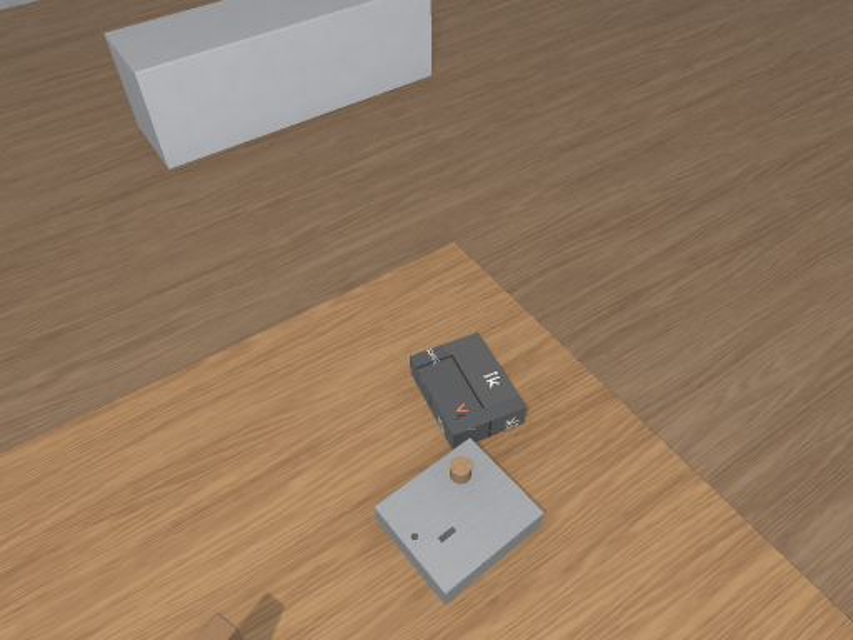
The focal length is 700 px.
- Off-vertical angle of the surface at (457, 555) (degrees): 90
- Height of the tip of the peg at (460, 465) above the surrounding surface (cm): 1
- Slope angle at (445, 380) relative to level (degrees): 0
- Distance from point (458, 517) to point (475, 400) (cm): 9
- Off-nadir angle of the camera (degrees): 42
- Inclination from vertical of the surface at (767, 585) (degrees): 90
